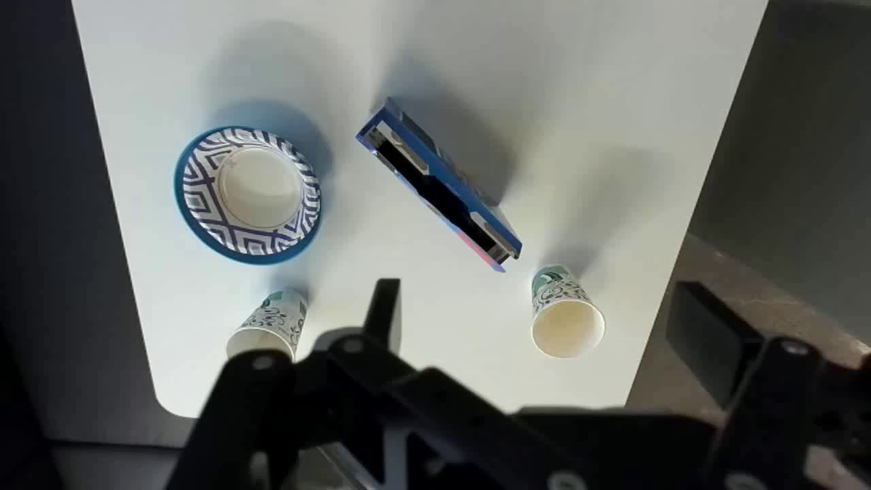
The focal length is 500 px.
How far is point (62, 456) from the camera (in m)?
1.293
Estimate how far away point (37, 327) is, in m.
1.091
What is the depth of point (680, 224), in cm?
65.2
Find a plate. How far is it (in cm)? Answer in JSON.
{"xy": [261, 186], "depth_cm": 61.0}
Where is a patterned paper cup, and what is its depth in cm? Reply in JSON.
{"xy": [562, 299], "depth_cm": 60.8}
